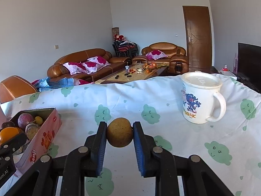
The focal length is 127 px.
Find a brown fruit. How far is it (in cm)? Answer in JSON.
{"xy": [120, 132], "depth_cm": 10.5}
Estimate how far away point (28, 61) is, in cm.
202.5
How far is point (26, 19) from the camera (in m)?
1.757
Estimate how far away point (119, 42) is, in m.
4.009
